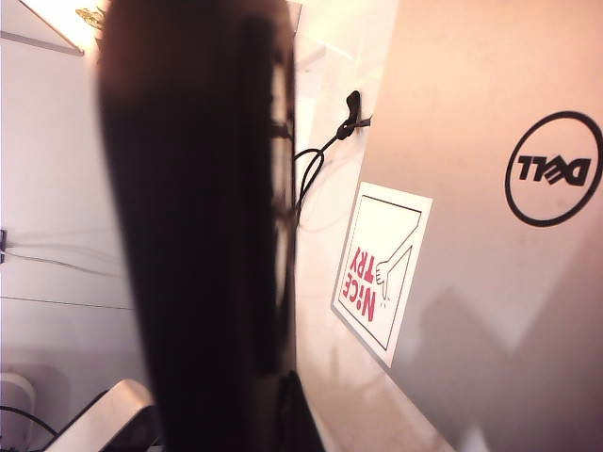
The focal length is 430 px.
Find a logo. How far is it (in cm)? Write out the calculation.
Pixel: (556, 162)
Edge pixels: (554, 113), (554, 224)
Span in the image = 224 − 113 = 111 px
Physical span ≈ 4.0 cm
Distance from the camera = focal length × physical span / span in the image = 430 × 4.0 / 111 = 15.5 cm
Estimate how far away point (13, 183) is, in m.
1.03
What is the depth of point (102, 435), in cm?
17.4
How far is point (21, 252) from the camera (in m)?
1.06
